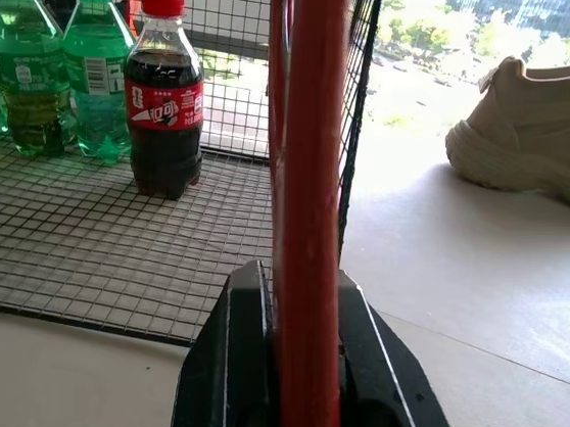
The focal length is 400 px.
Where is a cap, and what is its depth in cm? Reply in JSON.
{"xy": [159, 8], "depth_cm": 26.8}
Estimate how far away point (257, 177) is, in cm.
40.0
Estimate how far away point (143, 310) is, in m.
0.239
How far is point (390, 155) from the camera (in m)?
0.488
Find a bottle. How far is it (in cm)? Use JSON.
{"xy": [164, 69], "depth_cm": 28.1}
